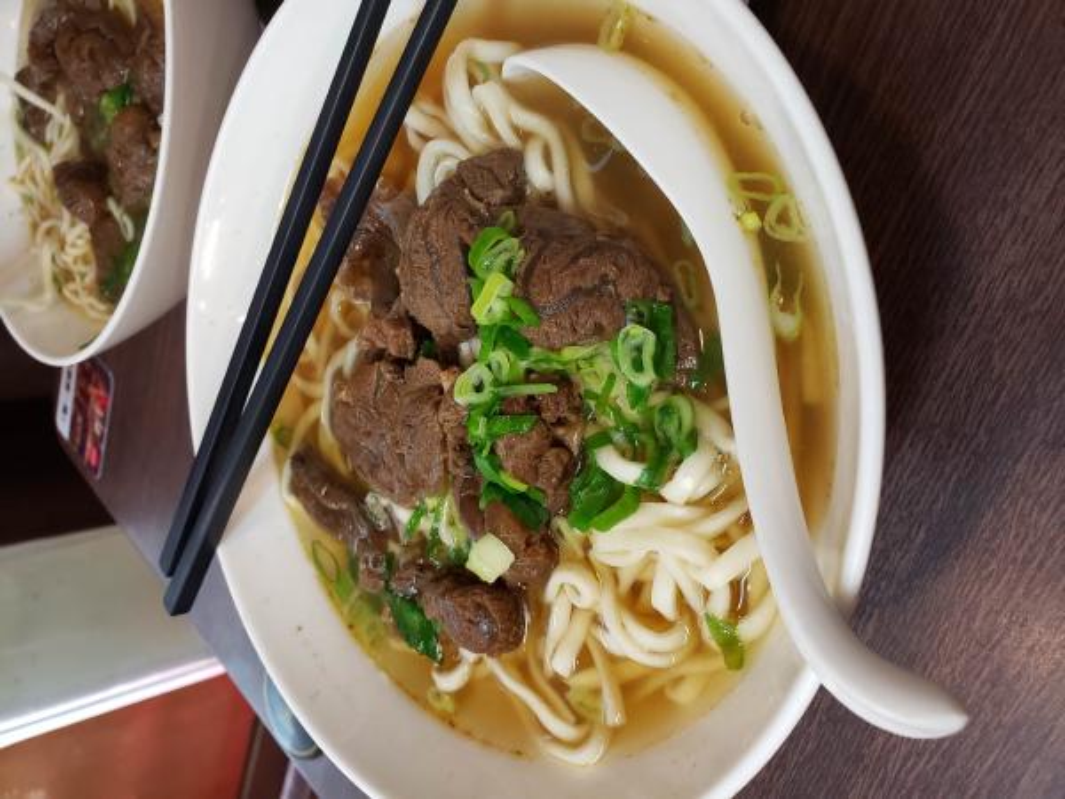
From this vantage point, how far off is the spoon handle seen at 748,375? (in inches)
Maybe 13.0 inches.
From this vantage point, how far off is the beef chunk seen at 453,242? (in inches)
Maybe 14.5 inches.
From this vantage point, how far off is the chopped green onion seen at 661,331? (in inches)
Maybe 13.9 inches.
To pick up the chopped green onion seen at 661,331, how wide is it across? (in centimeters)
Close to 1.1 centimeters.
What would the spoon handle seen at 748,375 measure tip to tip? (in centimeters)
Around 16.2 centimeters long.
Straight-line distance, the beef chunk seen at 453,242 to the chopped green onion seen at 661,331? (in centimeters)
Straight line: 5.7 centimeters.
